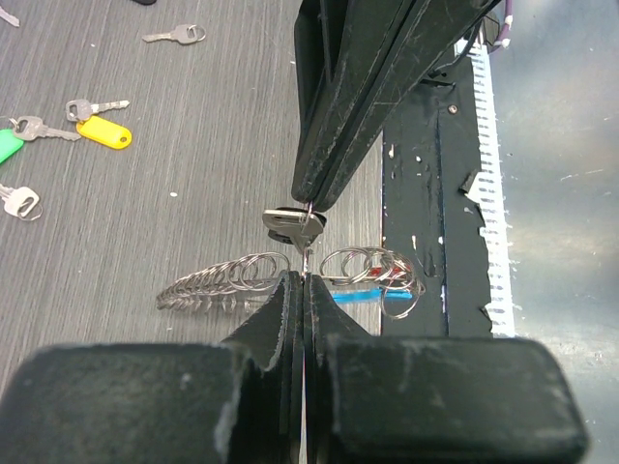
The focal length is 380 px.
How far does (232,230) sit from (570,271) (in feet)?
1.079

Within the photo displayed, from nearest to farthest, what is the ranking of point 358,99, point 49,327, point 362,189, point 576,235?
point 358,99 < point 49,327 < point 362,189 < point 576,235

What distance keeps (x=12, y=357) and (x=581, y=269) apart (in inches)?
19.72

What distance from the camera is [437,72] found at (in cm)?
40.5

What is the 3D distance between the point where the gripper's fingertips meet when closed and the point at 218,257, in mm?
186

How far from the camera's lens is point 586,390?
1.110ft

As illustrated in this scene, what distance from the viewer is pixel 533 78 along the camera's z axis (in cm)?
43.7

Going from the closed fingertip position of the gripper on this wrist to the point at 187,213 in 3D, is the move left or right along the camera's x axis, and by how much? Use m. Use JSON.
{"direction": "left", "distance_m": 0.103}

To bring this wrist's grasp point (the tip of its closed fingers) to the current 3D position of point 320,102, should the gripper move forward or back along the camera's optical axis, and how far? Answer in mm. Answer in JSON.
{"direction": "back", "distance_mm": 22}

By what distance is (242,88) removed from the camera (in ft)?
1.217

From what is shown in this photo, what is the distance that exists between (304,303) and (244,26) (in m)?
0.375

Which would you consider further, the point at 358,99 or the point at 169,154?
the point at 169,154

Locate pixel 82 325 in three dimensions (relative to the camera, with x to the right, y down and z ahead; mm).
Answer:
(-174, 70, 288)

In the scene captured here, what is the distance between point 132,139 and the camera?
337 mm

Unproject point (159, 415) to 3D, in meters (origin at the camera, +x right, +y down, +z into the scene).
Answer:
(-0.012, 0.015, 0.030)

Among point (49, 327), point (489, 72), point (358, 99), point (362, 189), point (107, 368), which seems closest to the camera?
point (107, 368)

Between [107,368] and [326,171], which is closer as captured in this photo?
[107,368]

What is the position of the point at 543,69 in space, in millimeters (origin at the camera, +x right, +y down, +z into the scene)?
(275, -195, 444)

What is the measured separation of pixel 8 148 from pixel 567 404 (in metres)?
0.400

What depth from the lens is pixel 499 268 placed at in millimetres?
359

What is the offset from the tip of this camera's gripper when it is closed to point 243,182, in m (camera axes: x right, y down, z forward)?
(-0.057, -0.065, 0.194)

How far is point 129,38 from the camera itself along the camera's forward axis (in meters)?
0.366

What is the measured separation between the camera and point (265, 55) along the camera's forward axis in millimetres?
387

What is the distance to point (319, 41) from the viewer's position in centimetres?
14.7

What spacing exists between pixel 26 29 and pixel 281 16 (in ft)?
0.799

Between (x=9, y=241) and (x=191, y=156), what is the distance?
0.158 meters

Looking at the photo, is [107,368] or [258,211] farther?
[258,211]
